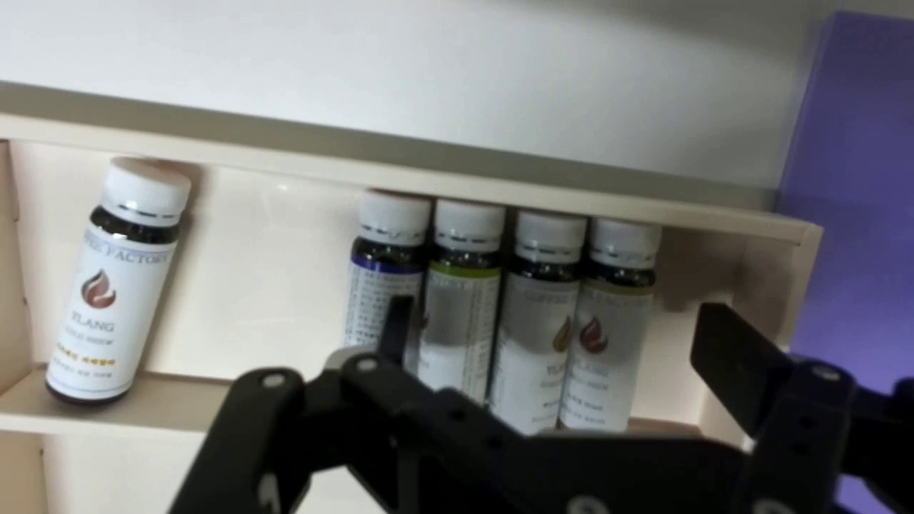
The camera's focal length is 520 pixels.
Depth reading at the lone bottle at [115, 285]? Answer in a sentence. The lone bottle at [115, 285] has a depth from the camera of 161 mm.
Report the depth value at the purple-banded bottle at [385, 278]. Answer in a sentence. From the lens, the purple-banded bottle at [385, 278] is about 163 mm away.
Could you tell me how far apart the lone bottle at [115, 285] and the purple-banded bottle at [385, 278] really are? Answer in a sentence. The estimated distance from the purple-banded bottle at [385, 278] to the lone bottle at [115, 285] is 83 mm.
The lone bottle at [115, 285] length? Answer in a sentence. The longest side of the lone bottle at [115, 285] is approximately 79 mm.
